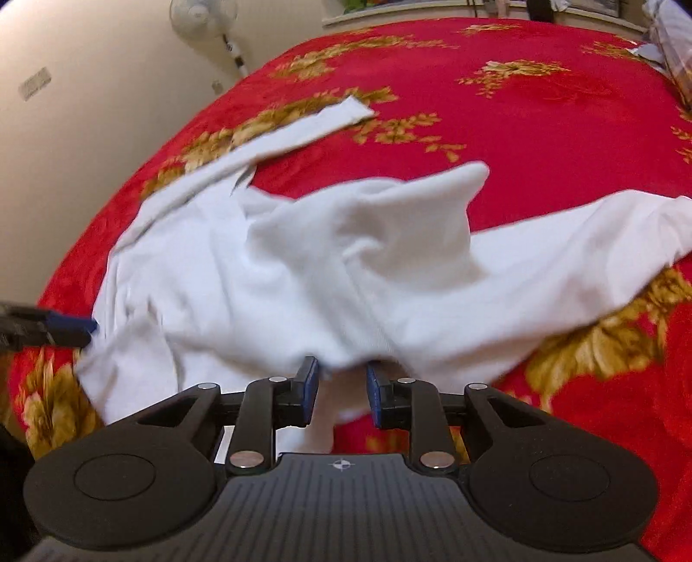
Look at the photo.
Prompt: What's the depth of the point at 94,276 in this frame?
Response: It's 40.4 centimeters away.

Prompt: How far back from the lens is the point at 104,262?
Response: Depth: 41.9 centimeters.

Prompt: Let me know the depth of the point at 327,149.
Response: It's roughly 40.1 centimeters from the lens.

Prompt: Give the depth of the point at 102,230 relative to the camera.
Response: The point at 102,230 sits about 50.5 centimeters away.

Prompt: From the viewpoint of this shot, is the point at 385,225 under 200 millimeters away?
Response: yes

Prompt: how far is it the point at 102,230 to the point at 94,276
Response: Roughly 16.3 centimeters.

